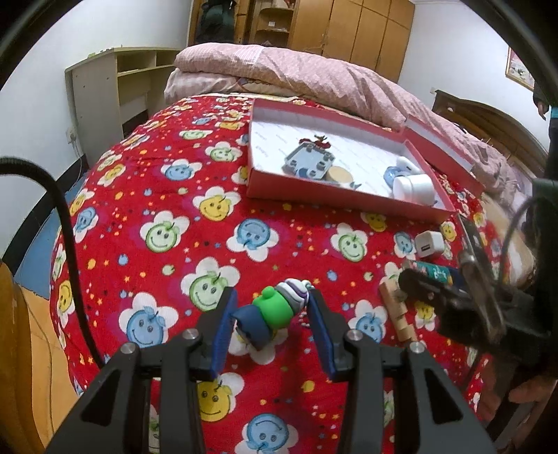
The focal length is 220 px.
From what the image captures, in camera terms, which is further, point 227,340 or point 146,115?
point 146,115

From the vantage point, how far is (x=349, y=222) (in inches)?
7.73

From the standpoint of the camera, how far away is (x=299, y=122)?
0.285m

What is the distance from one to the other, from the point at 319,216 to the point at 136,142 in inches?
10.13

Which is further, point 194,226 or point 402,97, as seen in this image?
point 402,97

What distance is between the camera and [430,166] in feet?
1.302

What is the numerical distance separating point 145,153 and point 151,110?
2184 millimetres

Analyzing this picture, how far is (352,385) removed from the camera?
0.182 feet

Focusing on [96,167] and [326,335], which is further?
[96,167]

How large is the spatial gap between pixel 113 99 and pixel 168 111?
0.894 m

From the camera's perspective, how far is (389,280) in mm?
160

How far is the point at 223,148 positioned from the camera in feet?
0.726

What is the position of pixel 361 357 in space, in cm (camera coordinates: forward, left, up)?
(6.3, -3.3, -4.2)

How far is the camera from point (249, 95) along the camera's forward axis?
1.625ft

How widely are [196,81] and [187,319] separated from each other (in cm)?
78.8

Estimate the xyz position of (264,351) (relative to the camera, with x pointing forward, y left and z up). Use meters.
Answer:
(0.124, 0.004, -0.073)

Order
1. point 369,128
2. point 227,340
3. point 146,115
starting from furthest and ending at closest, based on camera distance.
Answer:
point 146,115, point 369,128, point 227,340

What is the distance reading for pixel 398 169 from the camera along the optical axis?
9.79 inches

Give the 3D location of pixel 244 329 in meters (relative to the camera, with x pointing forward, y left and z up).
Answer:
(0.101, 0.013, -0.045)

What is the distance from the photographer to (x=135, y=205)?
0.531ft

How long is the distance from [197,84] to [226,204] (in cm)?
68.8

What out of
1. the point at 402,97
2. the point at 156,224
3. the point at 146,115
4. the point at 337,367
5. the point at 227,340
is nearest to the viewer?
the point at 337,367

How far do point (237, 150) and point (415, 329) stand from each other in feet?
0.850
